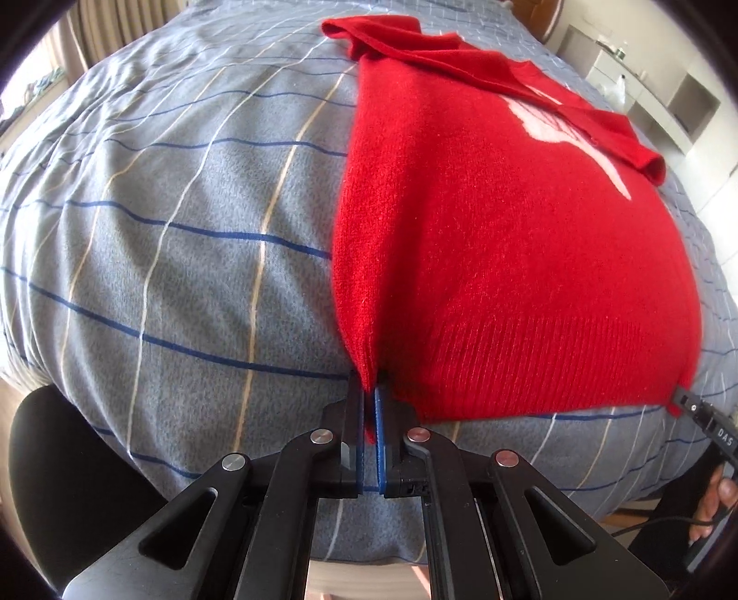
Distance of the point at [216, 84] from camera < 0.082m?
Nope
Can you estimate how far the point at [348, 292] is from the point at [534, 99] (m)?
0.246m
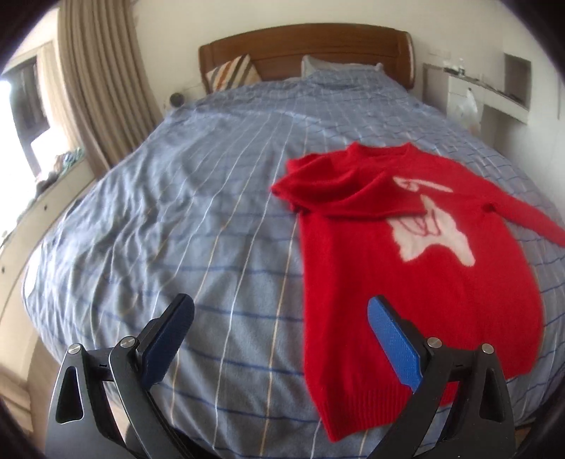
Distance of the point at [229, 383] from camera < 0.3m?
Yep
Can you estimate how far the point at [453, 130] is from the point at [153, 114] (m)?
2.525m
